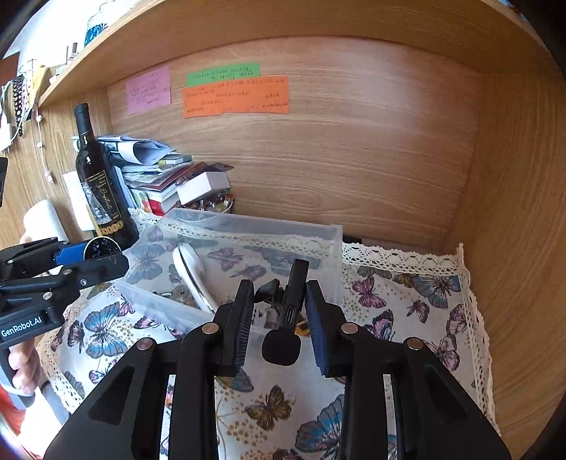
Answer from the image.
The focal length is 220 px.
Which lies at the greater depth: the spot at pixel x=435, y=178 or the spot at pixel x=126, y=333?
the spot at pixel x=435, y=178

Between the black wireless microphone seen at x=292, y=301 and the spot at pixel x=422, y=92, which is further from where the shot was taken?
the spot at pixel x=422, y=92

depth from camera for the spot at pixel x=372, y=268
about 0.304 metres

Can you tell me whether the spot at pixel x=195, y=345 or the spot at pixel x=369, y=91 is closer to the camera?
the spot at pixel x=195, y=345

